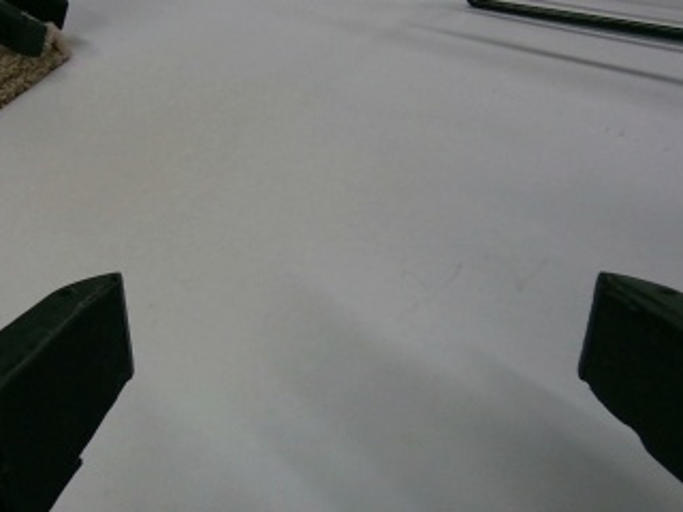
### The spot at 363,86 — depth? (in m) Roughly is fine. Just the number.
0.22

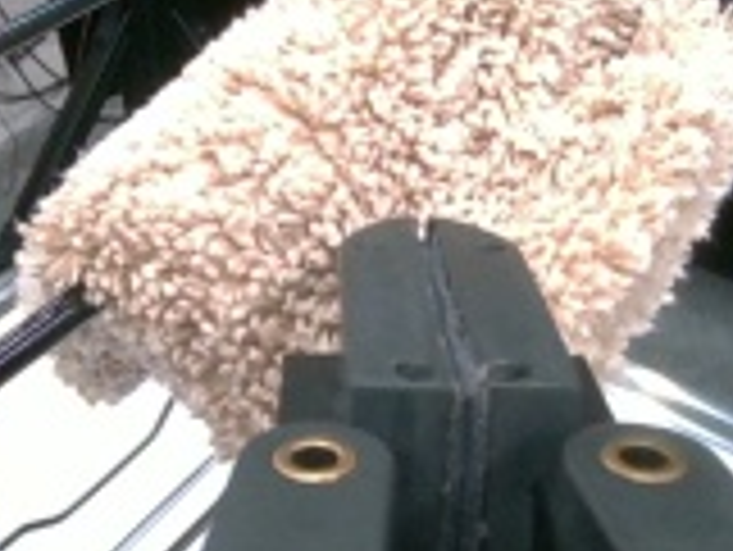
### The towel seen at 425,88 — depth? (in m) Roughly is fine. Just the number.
0.13

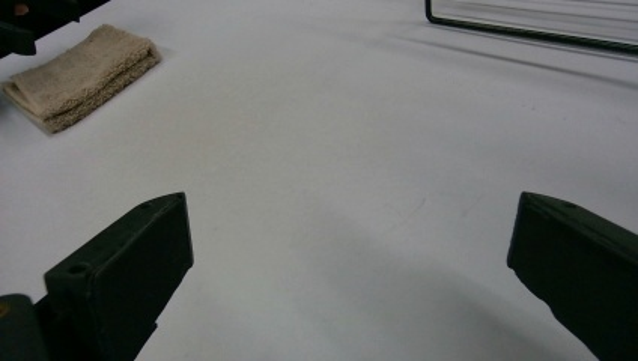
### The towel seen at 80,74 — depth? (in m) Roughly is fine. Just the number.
0.32

